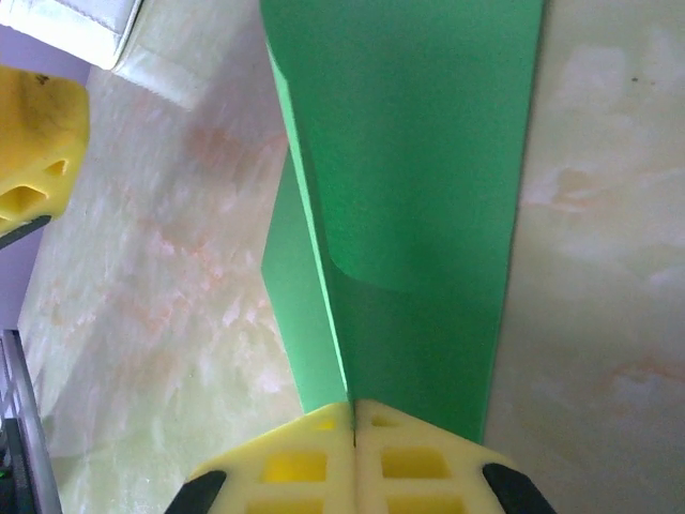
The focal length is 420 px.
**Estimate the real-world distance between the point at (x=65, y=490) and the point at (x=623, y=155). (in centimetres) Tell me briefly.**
Roughly 35.7 centimeters in a straight line.

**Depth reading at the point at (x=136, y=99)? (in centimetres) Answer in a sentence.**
Its depth is about 34.3 centimeters.

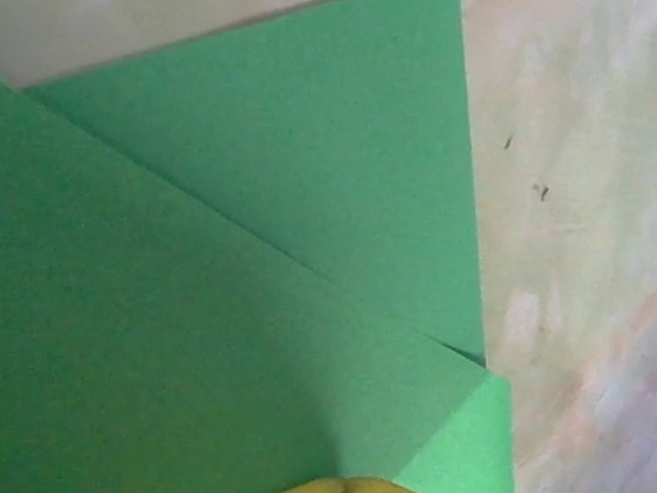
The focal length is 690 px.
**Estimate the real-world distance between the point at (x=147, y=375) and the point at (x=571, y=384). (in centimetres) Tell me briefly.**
Roughly 11.0 centimeters in a straight line.

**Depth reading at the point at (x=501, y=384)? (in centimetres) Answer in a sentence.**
Its depth is about 12.1 centimeters.

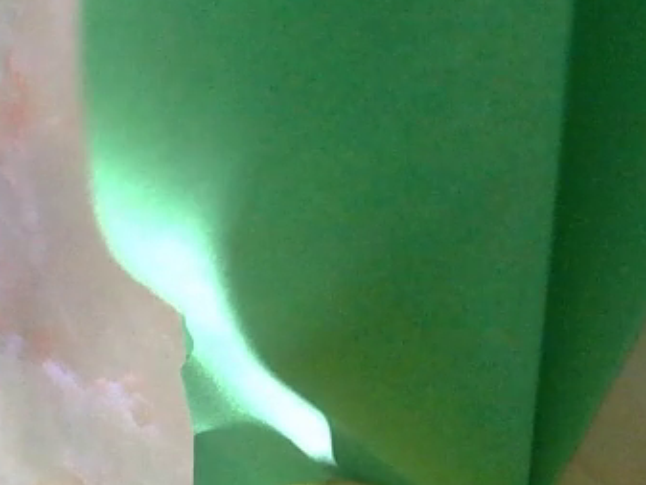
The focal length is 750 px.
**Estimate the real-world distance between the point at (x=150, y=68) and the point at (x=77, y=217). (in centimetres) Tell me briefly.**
Roughly 3.8 centimeters in a straight line.

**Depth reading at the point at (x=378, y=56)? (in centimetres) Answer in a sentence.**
Its depth is about 7.0 centimeters.

